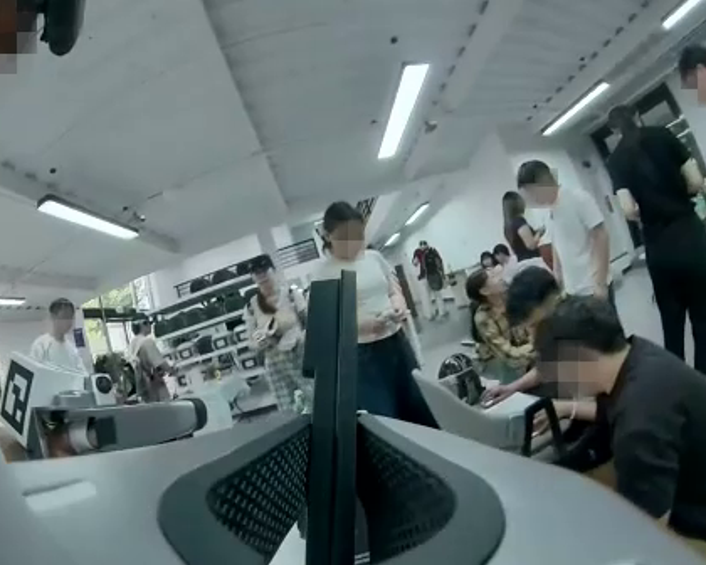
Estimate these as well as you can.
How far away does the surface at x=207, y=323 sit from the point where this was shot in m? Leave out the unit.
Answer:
3.19
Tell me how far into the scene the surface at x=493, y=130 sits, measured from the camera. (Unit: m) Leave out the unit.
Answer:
3.15
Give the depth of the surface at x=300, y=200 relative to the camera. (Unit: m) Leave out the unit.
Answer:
3.91
